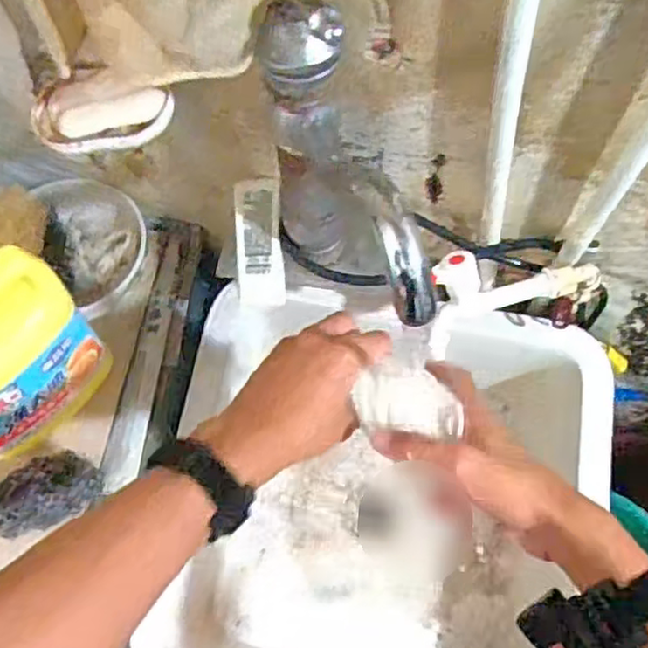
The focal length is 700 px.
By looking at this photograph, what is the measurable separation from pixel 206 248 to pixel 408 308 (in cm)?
45.6

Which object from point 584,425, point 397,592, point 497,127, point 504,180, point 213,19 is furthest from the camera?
point 397,592

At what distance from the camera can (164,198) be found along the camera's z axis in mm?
716

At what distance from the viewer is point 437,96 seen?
0.546 meters

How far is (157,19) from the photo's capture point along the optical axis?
0.372m

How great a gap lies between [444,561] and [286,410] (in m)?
0.463

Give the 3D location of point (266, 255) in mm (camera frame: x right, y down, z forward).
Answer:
(-53, -64, 646)

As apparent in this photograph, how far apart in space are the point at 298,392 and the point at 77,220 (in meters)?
0.414

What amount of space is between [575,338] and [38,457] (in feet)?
1.865

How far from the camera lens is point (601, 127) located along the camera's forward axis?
0.548m

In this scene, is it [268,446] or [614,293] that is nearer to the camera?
[268,446]

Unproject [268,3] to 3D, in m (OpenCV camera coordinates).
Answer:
(-0.033, -0.193, 0.419)

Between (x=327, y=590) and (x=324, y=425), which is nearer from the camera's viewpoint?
(x=324, y=425)

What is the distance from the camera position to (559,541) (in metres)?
0.401

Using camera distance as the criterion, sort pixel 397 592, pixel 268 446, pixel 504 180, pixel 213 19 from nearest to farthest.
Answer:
pixel 213 19
pixel 268 446
pixel 504 180
pixel 397 592

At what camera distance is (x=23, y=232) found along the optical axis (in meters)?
0.666

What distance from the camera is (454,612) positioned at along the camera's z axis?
0.816 m

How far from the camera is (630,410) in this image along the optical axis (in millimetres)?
1217

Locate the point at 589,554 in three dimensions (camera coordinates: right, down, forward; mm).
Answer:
(148, 129, 389)

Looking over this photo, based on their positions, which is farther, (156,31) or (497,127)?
(497,127)

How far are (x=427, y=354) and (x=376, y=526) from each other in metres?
0.275

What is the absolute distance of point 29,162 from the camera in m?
0.711

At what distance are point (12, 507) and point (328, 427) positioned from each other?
1.191ft
